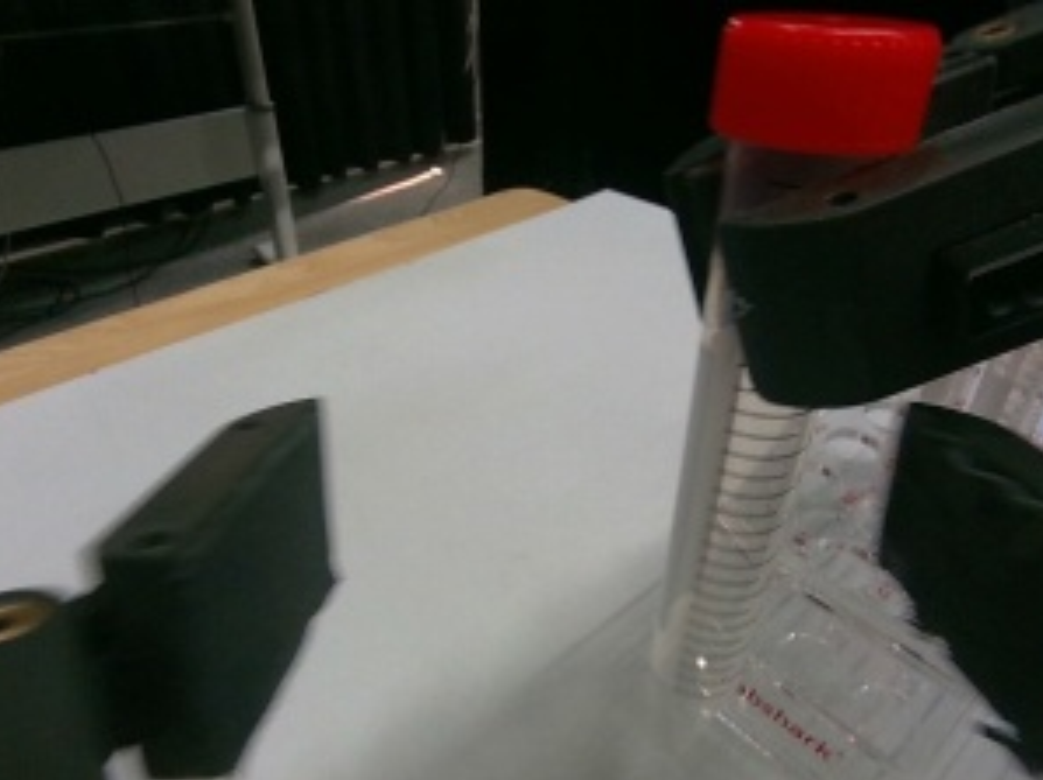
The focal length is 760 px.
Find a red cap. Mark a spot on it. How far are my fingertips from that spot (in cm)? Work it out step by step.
Where the fingertips would meet: at (600, 471), depth ≈ 11.4 cm
Red cap: at (820, 75), depth ≈ 7.6 cm
Forward = object depth - fingertip depth = 7.6 - 11.4 = -3.8 cm
Right of the fingertips ≈ 1.9 cm
Down from the fingertips ≈ -4.2 cm
Distance = sqrt(forward^2 + right^2 + down^2) = sqrt((-3.8)^2 + 1.9^2 + (-4.2)^2) = 6.0 cm
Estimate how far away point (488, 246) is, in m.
0.526
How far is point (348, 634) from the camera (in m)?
0.261
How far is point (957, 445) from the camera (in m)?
0.082
